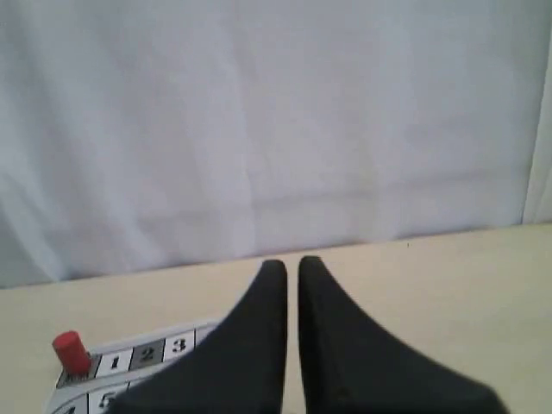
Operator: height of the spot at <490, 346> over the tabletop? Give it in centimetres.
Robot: It's 0.0 centimetres up.
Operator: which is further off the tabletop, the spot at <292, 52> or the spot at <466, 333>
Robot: It's the spot at <292, 52>.
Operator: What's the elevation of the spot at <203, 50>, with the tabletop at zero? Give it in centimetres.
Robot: Its height is 38.3 centimetres.
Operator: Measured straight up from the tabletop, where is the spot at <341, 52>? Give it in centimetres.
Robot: It's 34.4 centimetres up.
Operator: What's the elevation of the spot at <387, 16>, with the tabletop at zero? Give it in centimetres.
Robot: It's 38.3 centimetres up.
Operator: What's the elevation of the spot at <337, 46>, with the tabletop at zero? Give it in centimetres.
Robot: Its height is 35.4 centimetres.
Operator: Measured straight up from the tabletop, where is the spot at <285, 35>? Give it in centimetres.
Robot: Its height is 38.3 centimetres.
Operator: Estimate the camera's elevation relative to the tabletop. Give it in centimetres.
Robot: The camera is at 41.3 centimetres.
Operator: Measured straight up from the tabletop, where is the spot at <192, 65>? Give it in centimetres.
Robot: It's 36.4 centimetres up.
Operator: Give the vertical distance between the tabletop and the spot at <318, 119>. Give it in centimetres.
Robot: It's 24.8 centimetres up.
